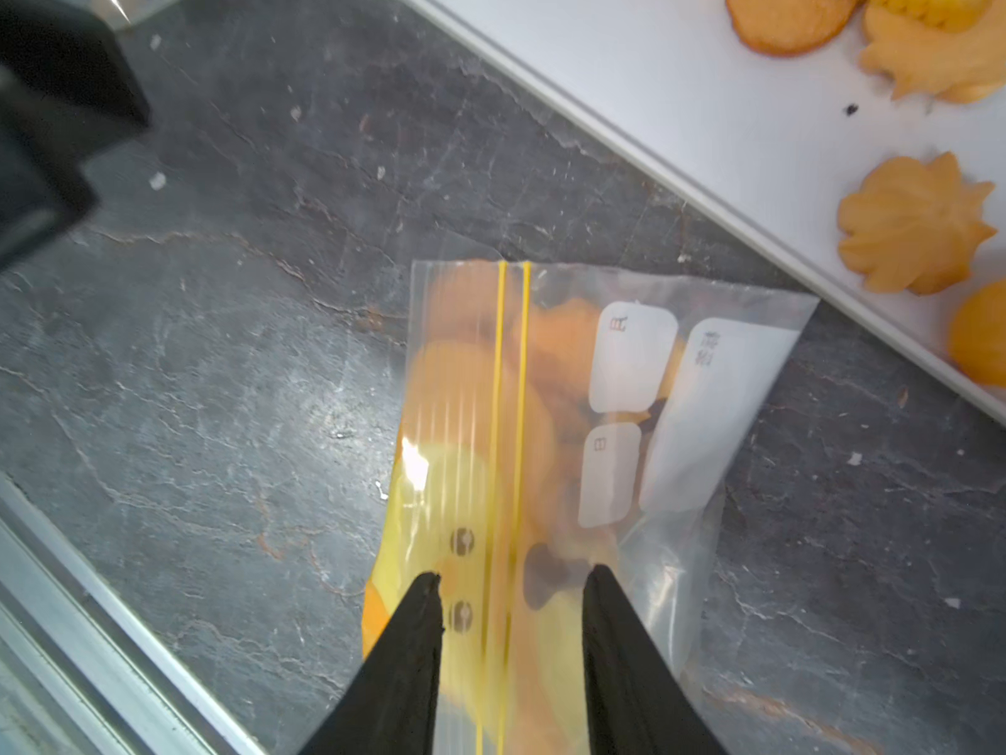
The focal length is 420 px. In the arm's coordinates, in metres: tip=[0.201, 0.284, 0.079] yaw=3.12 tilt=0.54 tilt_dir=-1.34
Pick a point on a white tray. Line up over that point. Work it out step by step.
White tray: pixel (732, 121)
Going straight down, the gripper lands at: (535, 515)
Gap right in the picture ~ 0.072 m
Gap up in the picture ~ 0.138 m
Picture right, in the arm's axes = (cos(yaw), sin(yaw)) = (cos(3.12), sin(3.12)) = (-1.000, 0.022)
Picture up, in the arm's axes = (-sin(yaw), cos(yaw)) = (-0.022, -1.000)
Move = gap right * picture right + gap up * picture up = 0.072 * (-1.000, 0.022) + 0.138 * (-0.022, -1.000) = (-0.075, -0.136) m
New position = tip + move = (0.201, 0.284) + (-0.075, -0.136) = (0.126, 0.148) m
Distance to move = sqrt((-0.075)**2 + (-0.136)**2) = 0.155 m
Already lined up (within 0.02 m)? 0.155 >= 0.02, so no
